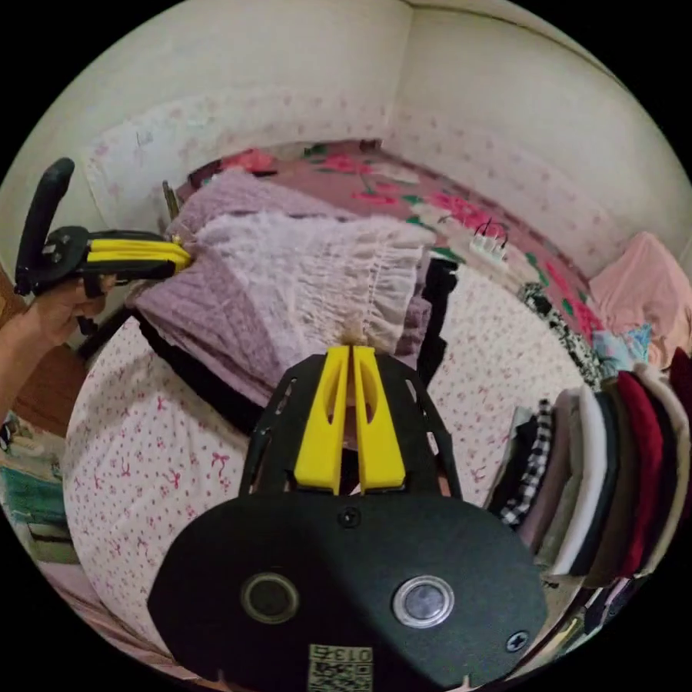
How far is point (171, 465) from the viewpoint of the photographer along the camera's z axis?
0.26 m

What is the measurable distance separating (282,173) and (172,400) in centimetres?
158.6

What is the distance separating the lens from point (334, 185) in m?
1.12

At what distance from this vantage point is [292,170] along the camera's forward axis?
124.5 cm

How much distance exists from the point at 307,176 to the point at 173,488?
5.488ft

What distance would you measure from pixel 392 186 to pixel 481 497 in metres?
1.67

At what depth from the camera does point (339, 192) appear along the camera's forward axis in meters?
1.07

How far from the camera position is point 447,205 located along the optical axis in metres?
1.20

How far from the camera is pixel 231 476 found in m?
0.28

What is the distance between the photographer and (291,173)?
3.966ft

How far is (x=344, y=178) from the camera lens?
3.986 ft

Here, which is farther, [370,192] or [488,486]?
[370,192]

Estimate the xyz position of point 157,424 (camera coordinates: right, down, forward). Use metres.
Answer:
(-0.350, 0.141, 0.290)

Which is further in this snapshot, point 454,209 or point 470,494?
point 454,209

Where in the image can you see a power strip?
(489, 246)

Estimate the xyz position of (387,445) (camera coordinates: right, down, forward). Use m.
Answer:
(0.014, 0.034, 0.068)

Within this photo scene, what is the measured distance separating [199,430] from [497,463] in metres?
0.52

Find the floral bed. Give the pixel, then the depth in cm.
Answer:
[452, 207], 118.3 cm

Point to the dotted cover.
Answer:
(129,469)

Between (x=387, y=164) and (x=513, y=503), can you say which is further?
(x=387, y=164)
